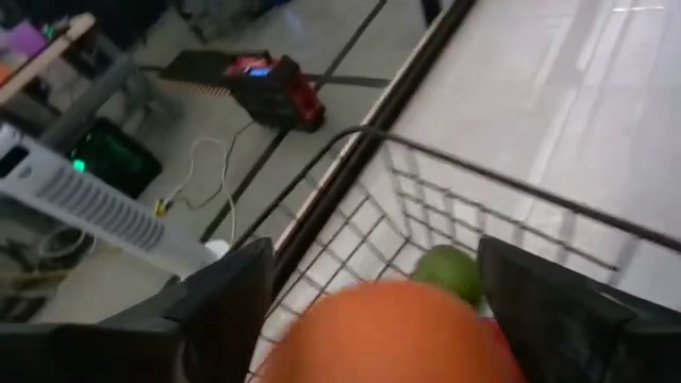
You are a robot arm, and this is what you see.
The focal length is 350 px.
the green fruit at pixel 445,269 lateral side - right
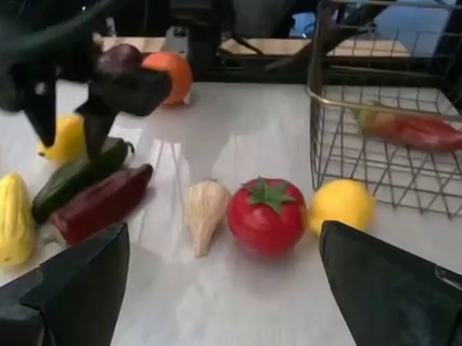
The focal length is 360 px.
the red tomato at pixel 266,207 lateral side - right
